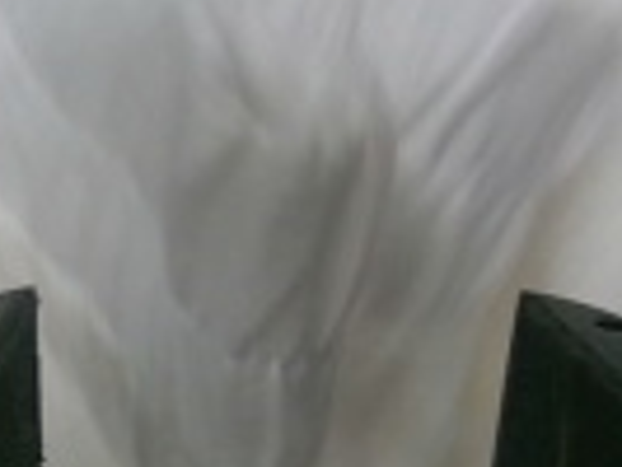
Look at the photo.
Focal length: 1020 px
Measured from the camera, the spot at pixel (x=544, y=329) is 9.2 cm away.
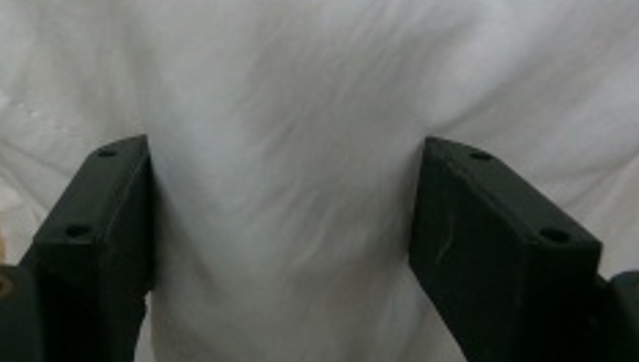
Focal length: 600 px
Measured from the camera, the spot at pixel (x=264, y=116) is 8.7 cm away.
